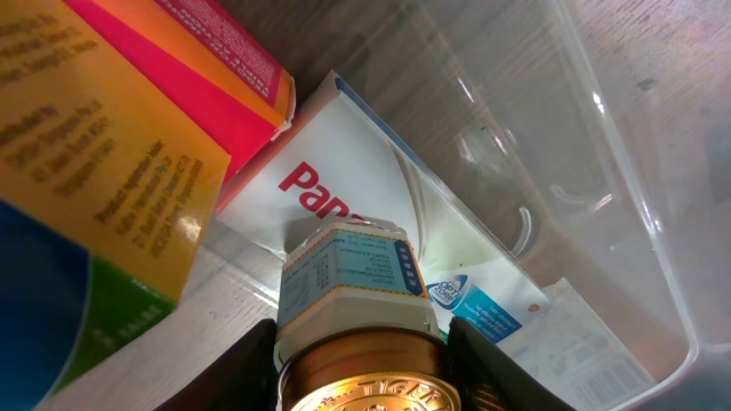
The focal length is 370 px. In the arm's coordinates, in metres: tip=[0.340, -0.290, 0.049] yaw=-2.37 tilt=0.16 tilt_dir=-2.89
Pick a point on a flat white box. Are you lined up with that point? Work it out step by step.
Flat white box: at (377, 171)
Where the gripper would land: (343, 215)
Gap right in the image ≈ 0.009 m
Gap up in the image ≈ 0.032 m
Image right, in the arm's axes = (cos(yaw), sin(yaw)) = (cos(-2.37), sin(-2.37)) = (-0.717, -0.697)
Image up, in the arm's axes = (-sin(yaw), cos(yaw)) = (0.697, -0.717)
Move = gap right × image right + gap up × image up = 0.009 × (-0.717, -0.697) + 0.032 × (0.697, -0.717) = (0.016, -0.029) m
Target = tip + move = (0.340, -0.290) + (0.016, -0.029) = (0.356, -0.319) m
Length of the move = √(0.016² + (-0.029)²) = 0.033 m
Lined up (within 0.02 m)? 0.033 ≥ 0.02, so no
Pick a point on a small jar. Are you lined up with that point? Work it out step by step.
Small jar: at (356, 280)
Where the gripper would land: (343, 215)
Gap right in the image ≈ -0.001 m
Gap up in the image ≈ 0.016 m, ignoring height (the point only appears below the landing spot because of the viewpoint)
Image right, in the arm's axes = (cos(yaw), sin(yaw)) = (cos(-2.37), sin(-2.37)) = (-0.717, -0.697)
Image up, in the arm's axes = (-sin(yaw), cos(yaw)) = (0.697, -0.717)
Move = gap right × image right + gap up × image up = -0.001 × (-0.717, -0.697) + 0.016 × (0.697, -0.717) = (0.012, -0.011) m
Target = tip + move = (0.340, -0.290) + (0.012, -0.011) = (0.352, -0.301) m
Length of the move = √(0.012² + (-0.011)²) = 0.016 m
Lined up (within 0.02 m)? 0.016 < 0.02, so yes
